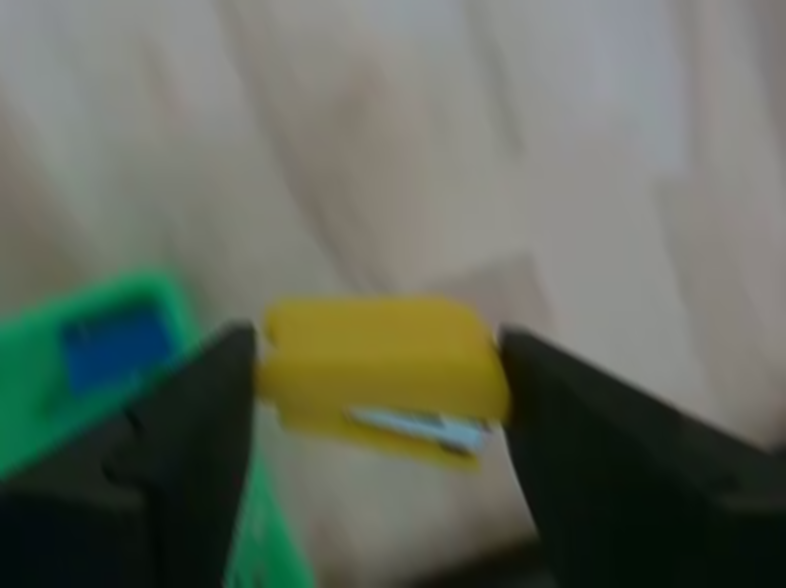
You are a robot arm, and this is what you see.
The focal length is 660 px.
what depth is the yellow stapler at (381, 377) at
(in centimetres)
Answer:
9.0 cm
